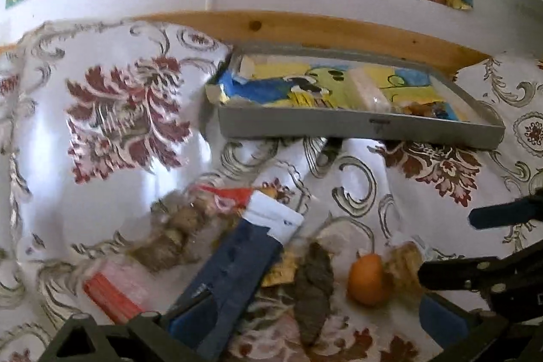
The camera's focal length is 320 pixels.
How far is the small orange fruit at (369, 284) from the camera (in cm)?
22.5
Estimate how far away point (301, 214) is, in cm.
25.5
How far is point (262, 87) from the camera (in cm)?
40.2
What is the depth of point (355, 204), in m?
0.269
